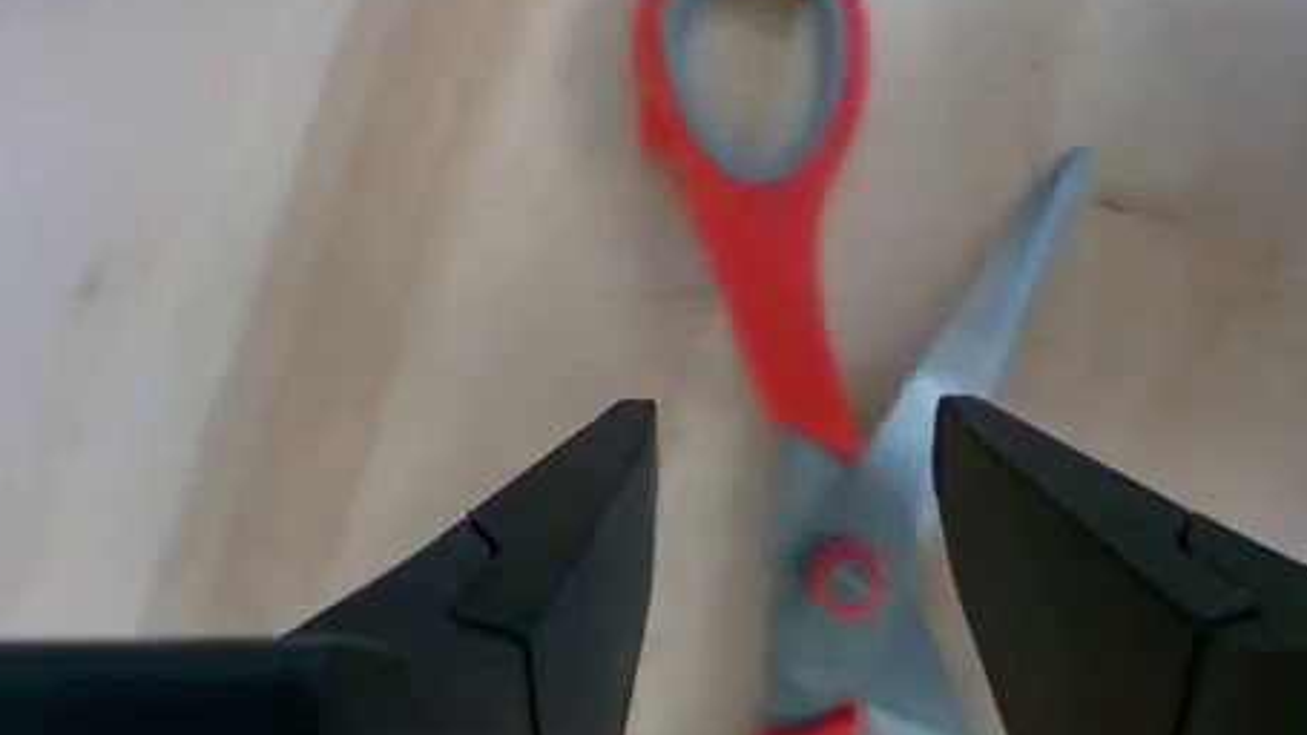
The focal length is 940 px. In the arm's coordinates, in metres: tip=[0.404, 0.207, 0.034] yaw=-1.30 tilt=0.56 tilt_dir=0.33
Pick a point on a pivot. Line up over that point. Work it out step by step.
Pivot: at (840, 584)
Spot straight below the gripper: (803, 458)
Offset right in the image ≈ 0.005 m
Offset up in the image ≈ -0.019 m
Image right, in the arm's axes = (cos(yaw), sin(yaw)) = (cos(-1.30), sin(-1.30)) = (0.267, -0.964)
Image up, in the arm's axes = (-sin(yaw), cos(yaw)) = (0.964, 0.267)
Move = offset right * image right + offset up * image up = 0.005 * (0.267, -0.964) + (-0.019) * (0.964, 0.267) = (-0.017, -0.010) m
New position = tip + move = (0.404, 0.207) + (-0.017, -0.010) = (0.387, 0.197) m
Length of the move = sqrt((-0.017)^2 + (-0.010)^2) = 0.01972 m
Lined up already (within 0.02 m)? 0.01972 < 0.02, so yes
